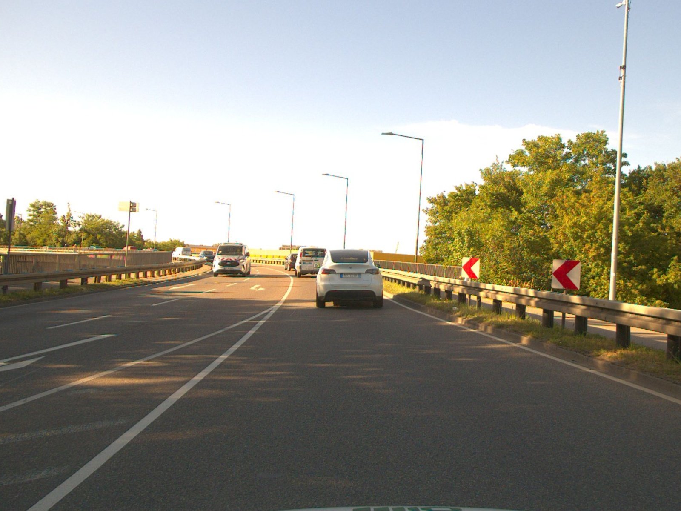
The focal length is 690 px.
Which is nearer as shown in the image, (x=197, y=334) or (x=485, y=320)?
(x=197, y=334)

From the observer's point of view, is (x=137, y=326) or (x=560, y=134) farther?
(x=560, y=134)

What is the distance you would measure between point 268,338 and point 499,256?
53.2 ft

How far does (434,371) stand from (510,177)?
32.0 m

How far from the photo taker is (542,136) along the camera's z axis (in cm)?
4350

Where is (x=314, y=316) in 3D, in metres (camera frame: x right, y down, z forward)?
(-0.65, 1.46, 17.27)

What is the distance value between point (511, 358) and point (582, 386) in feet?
7.45

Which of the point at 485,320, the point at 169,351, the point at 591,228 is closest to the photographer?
the point at 169,351

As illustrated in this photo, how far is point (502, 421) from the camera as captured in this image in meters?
6.51

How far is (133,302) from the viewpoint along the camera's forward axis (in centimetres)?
2156

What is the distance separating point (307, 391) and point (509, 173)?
1507 inches

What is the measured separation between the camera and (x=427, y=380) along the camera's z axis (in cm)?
852

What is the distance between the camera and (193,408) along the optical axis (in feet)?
23.0

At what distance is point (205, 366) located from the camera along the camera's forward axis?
31.2ft

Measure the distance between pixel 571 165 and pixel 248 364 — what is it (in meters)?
33.7

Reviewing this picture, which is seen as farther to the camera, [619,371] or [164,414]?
[619,371]

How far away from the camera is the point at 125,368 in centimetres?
938

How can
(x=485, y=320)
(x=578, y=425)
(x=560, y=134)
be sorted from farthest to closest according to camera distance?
(x=560, y=134) → (x=485, y=320) → (x=578, y=425)

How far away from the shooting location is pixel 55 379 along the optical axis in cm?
861

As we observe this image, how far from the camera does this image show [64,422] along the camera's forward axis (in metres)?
6.41

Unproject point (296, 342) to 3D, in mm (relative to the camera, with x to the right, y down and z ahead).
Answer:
(-772, 1454, 12093)

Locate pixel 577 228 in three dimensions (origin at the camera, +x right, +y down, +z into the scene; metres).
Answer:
(9.81, -1.05, 28.03)

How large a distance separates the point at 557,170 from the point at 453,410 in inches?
1432
